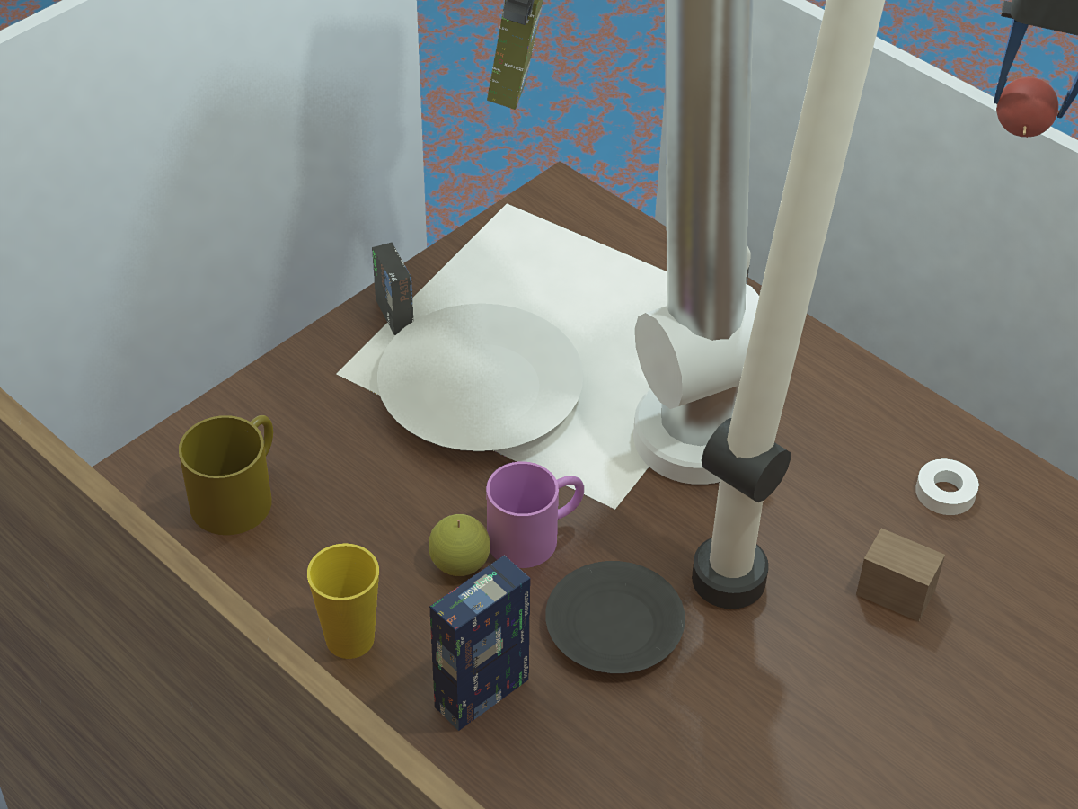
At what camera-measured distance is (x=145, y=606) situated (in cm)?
143.9

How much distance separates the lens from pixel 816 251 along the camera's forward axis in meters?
1.608

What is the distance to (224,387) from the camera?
6.964 ft

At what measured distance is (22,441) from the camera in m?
1.439

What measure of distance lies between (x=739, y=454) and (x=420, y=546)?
1.285 feet

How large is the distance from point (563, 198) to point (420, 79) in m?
1.743

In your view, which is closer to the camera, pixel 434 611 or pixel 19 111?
pixel 434 611

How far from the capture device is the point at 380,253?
2.157m

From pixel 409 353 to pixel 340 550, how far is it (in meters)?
0.384

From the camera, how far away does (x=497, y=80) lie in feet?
7.310

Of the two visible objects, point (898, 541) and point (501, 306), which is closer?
point (898, 541)

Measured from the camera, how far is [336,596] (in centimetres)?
186.3

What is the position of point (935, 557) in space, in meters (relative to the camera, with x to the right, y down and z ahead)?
(0.409, 0.158, 1.884)

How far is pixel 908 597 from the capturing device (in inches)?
74.26

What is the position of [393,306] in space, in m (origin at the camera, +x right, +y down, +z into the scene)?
(-0.171, -0.115, 2.151)

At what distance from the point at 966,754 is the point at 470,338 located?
0.758 metres

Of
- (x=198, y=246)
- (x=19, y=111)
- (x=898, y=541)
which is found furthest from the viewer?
(x=198, y=246)

